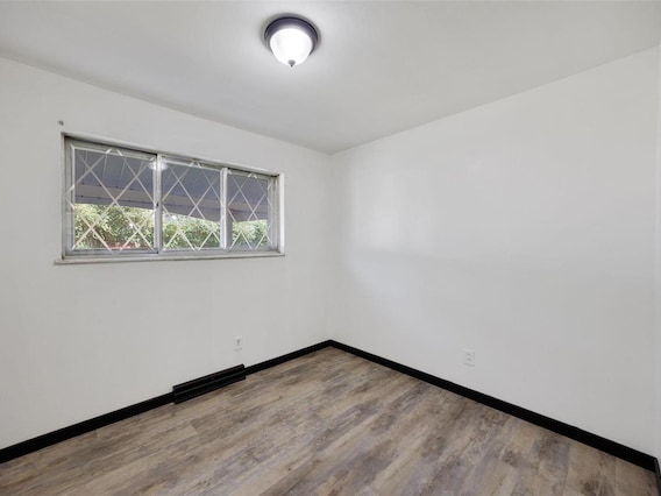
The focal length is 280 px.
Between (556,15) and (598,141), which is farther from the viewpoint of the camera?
(598,141)

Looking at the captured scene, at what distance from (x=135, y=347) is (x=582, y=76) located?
3.62m

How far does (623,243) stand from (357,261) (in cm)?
209

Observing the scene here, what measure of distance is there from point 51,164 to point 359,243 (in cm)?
267

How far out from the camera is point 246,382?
2601mm

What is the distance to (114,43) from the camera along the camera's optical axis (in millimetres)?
1509

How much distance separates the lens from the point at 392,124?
269 cm

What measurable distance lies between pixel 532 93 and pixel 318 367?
117 inches

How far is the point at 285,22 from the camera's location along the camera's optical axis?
1389mm

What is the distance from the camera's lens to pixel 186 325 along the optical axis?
2.35 m

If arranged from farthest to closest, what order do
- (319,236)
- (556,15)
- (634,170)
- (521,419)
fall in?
(319,236), (521,419), (634,170), (556,15)

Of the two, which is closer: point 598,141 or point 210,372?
point 598,141

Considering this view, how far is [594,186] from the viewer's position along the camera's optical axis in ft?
6.15

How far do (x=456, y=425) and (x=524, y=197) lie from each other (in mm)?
1712

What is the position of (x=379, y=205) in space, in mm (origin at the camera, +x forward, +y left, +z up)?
(3056, -516, 453)

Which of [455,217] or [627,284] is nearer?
[627,284]

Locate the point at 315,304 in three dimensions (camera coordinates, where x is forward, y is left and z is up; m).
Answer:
(3.45, 0.19, -0.69)

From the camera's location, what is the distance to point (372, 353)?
3.14m

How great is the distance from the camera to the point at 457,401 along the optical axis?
7.79ft

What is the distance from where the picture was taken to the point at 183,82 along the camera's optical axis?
6.21 feet

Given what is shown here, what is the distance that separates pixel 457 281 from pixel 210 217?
232cm

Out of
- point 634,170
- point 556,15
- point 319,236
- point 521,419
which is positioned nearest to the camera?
point 556,15

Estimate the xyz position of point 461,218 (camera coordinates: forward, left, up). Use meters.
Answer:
(2.45, -1.10, 0.25)
